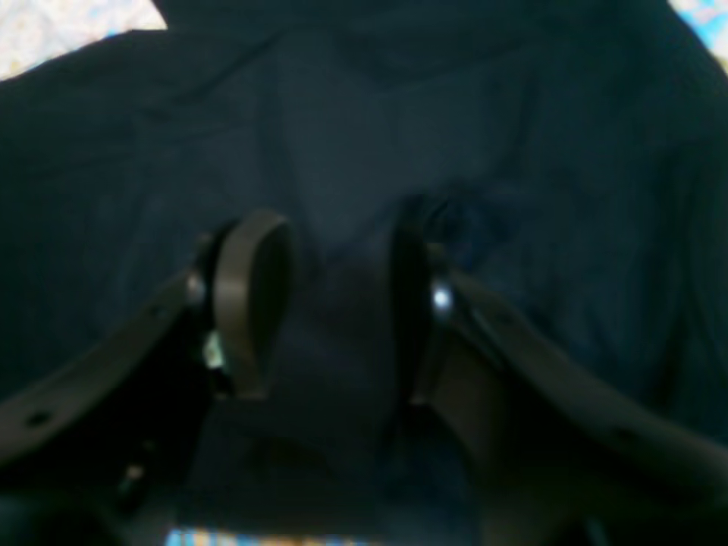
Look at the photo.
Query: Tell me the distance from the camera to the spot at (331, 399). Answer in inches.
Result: 9.1 in
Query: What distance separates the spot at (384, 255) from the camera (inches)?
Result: 9.3 in
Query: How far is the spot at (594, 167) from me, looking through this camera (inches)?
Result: 8.5 in
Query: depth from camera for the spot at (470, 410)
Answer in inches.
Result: 3.4 in
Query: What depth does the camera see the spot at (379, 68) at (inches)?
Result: 10.1 in
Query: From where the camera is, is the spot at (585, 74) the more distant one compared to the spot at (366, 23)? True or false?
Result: False
